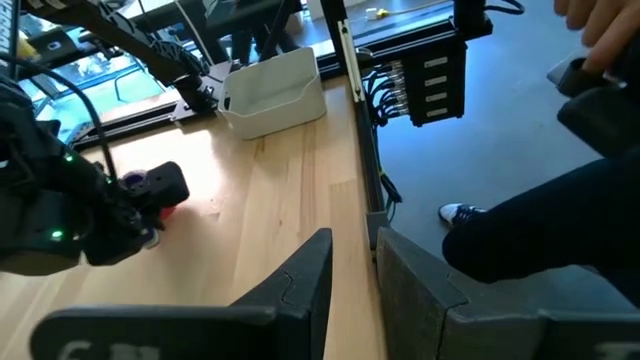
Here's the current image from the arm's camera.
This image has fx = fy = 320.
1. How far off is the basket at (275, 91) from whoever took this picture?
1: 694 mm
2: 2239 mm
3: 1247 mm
1
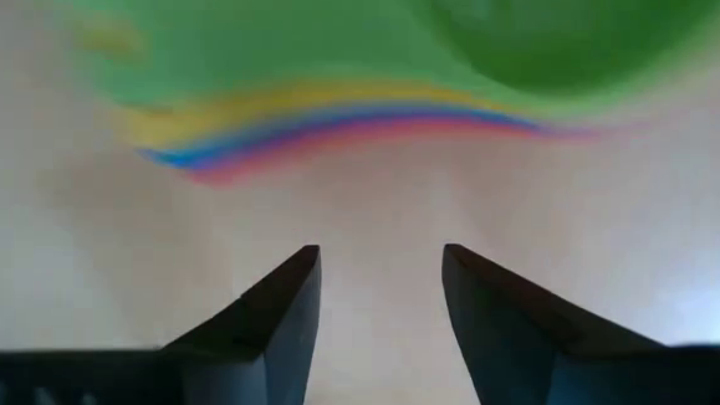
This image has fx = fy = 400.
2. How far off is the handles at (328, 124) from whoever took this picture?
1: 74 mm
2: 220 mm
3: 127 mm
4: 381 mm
3
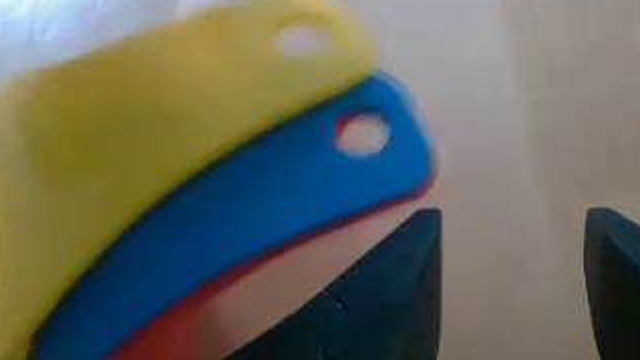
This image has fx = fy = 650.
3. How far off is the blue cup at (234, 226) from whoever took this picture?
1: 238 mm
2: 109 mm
2
